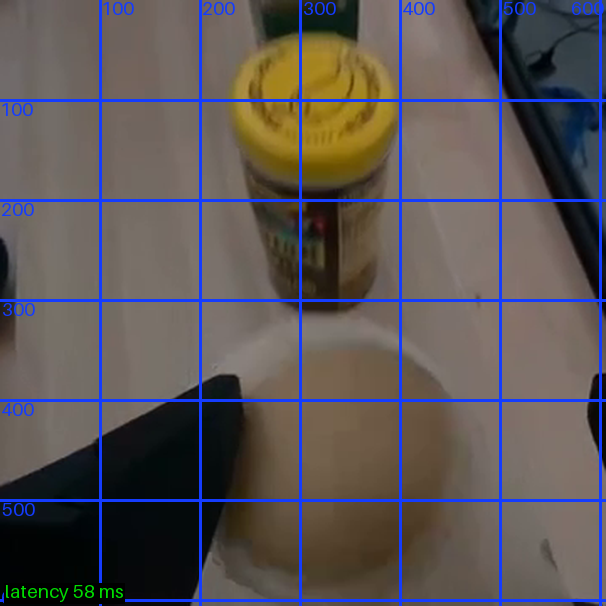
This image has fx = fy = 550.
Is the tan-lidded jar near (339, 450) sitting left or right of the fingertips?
Left
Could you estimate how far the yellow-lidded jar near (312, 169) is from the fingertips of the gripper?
76 mm
